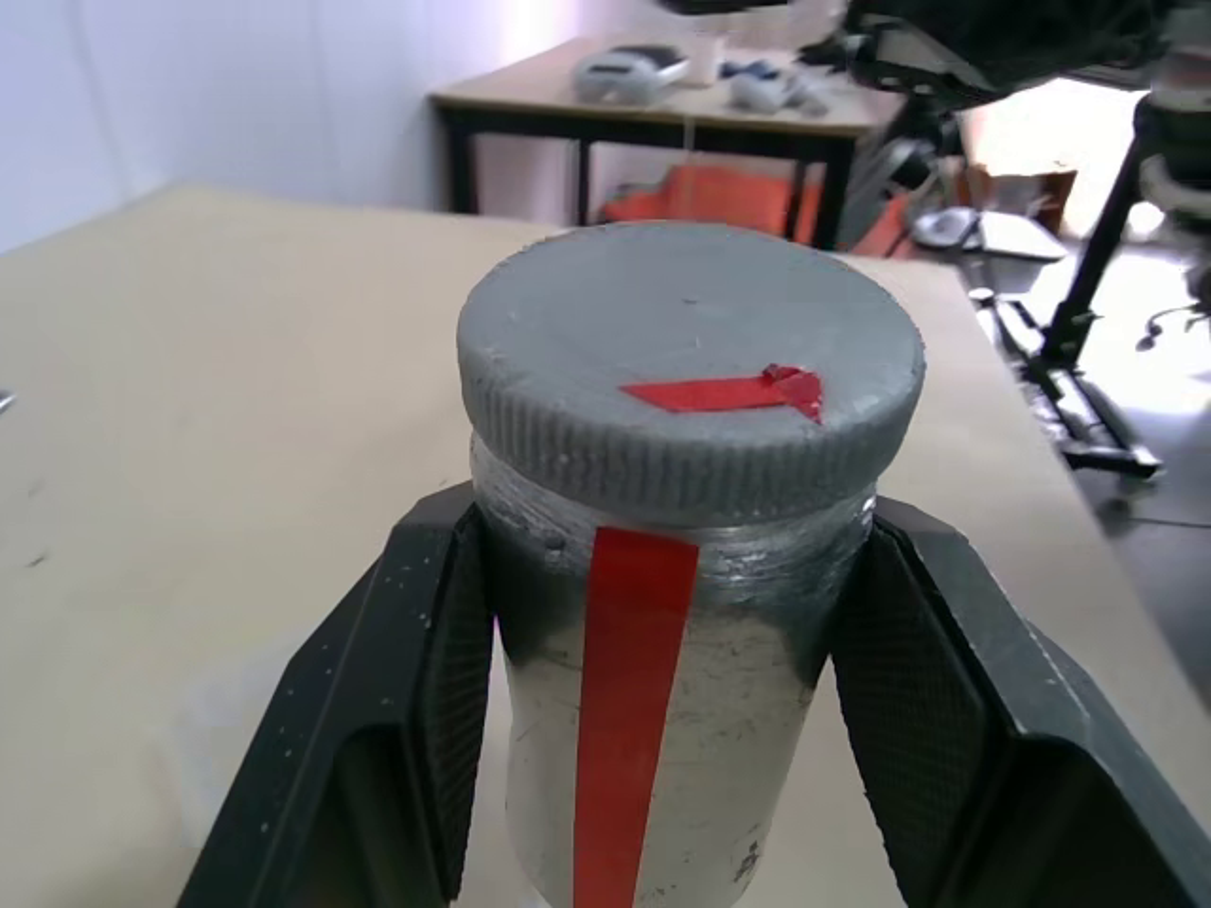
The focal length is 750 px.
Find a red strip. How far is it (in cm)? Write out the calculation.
Position in the image: (784, 386)
Opposite edges: (656, 383), (822, 396)
Apparent size = √((822 - 656)² + (396 - 383)²) = 167 px
Real size ≈ 1.4 cm
Distance = focal length · real size / apparent size = 750 · 1.4 / 167 = 6.3 cm
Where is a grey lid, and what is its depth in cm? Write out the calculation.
Position in the image: (598, 311)
Opposite edges: (462, 373), (922, 373)
Apparent size = 922 - 462 = 460 px
Real size ≈ 4.2 cm
Distance = focal length · real size / apparent size = 750 · 4.2 / 460 = 6.8 cm
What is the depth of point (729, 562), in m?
0.07
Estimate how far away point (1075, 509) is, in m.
0.35
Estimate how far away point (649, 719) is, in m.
0.08
